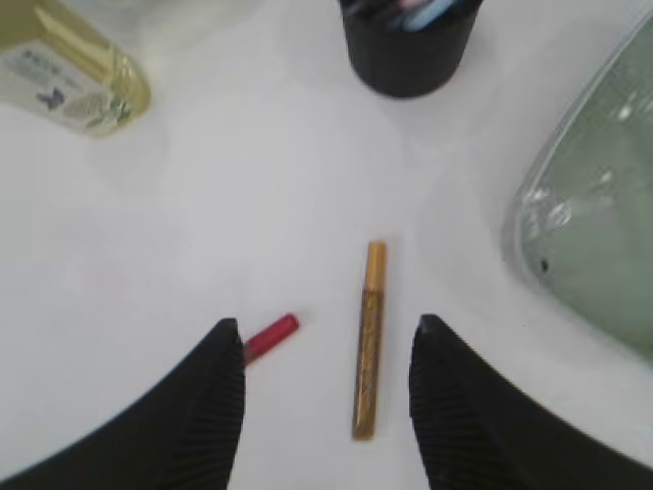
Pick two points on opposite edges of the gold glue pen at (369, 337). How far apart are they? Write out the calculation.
Real span ≈ 12.5 cm
Edge pixels: (362, 440), (377, 241)
Span in the image = √((377 - 362)² + (440 - 241)²) = 200 px
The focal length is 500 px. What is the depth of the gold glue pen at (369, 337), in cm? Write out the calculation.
Depth = focal length × real span / span in the image = 500 × 12.5 / 200 = 31.2 cm
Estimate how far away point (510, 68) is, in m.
0.337
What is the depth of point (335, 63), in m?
0.352
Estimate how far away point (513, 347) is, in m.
0.318
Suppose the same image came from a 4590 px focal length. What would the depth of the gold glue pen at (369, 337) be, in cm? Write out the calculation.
Depth = focal length × real span / span in the image = 4590 × 12.5 / 200 = 286.9 cm
